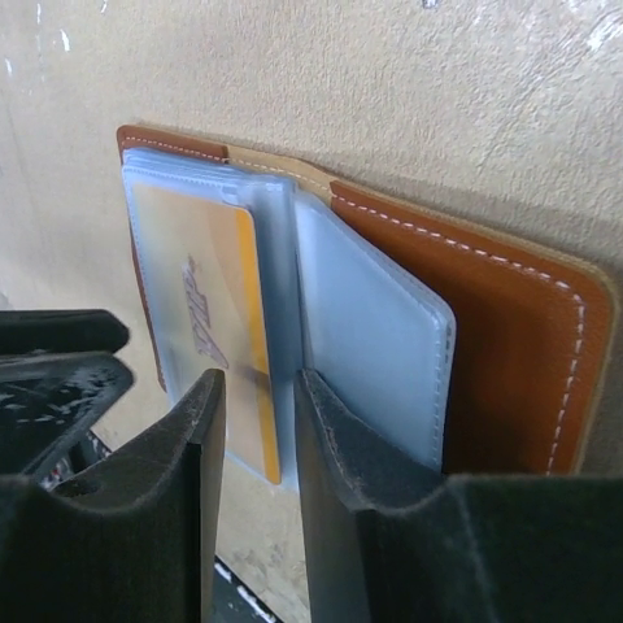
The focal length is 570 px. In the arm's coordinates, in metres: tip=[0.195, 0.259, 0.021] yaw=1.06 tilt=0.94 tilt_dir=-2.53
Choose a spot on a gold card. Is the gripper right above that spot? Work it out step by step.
Gold card: pixel (204, 299)
Where the gripper would land: (263, 376)
Gap right in the picture ~ -0.026 m
Gap up in the picture ~ 0.013 m
Picture right, in the arm's axes = (cos(yaw), sin(yaw)) = (cos(1.06), sin(1.06)) = (0.489, 0.872)
Picture up, in the arm's axes = (-sin(yaw), cos(yaw)) = (-0.872, 0.489)
Move = gap right * picture right + gap up * picture up = -0.026 * (0.489, 0.872) + 0.013 * (-0.872, 0.489) = (-0.024, -0.016) m
Goal = tip + move = (0.195, 0.259) + (-0.024, -0.016) = (0.171, 0.243) m
Distance to move = sqrt((-0.024)**2 + (-0.016)**2) = 0.029 m
Lined up (within 0.02 m)? 0.029 >= 0.02, so no
